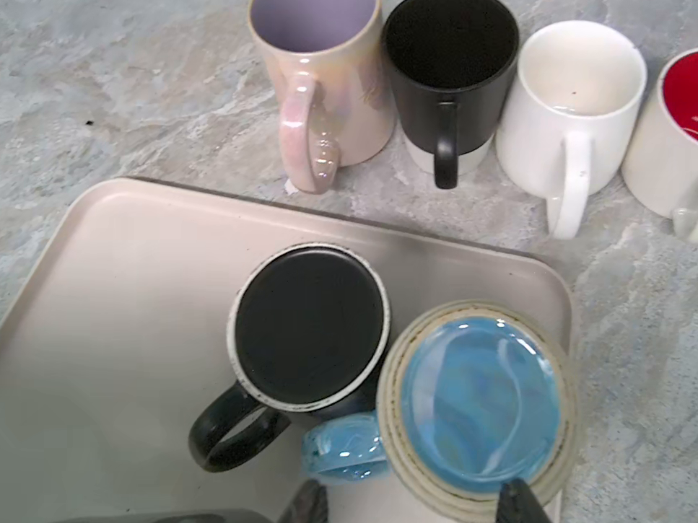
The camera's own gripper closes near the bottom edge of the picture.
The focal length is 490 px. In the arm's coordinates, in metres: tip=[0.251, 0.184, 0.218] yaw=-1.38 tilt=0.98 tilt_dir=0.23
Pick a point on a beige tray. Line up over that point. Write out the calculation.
Beige tray: at (60, 440)
Going straight down, the gripper lands at: (426, 522)
Error right in the image ≈ -0.231 m
Error up in the image ≈ 0.039 m
Image right, in the arm's axes = (cos(yaw), sin(yaw)) = (cos(-1.38), sin(-1.38)) = (0.190, -0.982)
Image up, in the arm's axes = (-sin(yaw), cos(yaw)) = (0.982, 0.190)
Move = error right × image right + error up × image up = -0.231 × (0.190, -0.982) + 0.039 × (0.982, 0.190) = (-0.006, 0.234) m
New position = tip + move = (0.251, 0.184) + (-0.006, 0.234) = (0.245, 0.418) m
Distance to move = √((-0.006)² + 0.234²) = 0.234 m
Already lined up (within 0.02 m)? 0.234 ≥ 0.02, so no
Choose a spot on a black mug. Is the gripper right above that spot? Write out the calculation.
Black mug: at (450, 37)
Going straight down, the gripper lands at: (426, 522)
Error right in the image ≈ 0.023 m
Error up in the image ≈ 0.289 m
Image right, in the arm's axes = (cos(yaw), sin(yaw)) = (cos(-1.38), sin(-1.38)) = (0.190, -0.982)
Image up, in the arm's axes = (-sin(yaw), cos(yaw)) = (0.982, 0.190)
Move = error right × image right + error up × image up = 0.023 × (0.190, -0.982) + 0.289 × (0.982, 0.190) = (0.288, 0.032) m
New position = tip + move = (0.251, 0.184) + (0.288, 0.032) = (0.539, 0.216) m
Distance to move = √(0.288² + 0.032²) = 0.290 m
Lined up (within 0.02 m)? 0.290 ≥ 0.02, so no
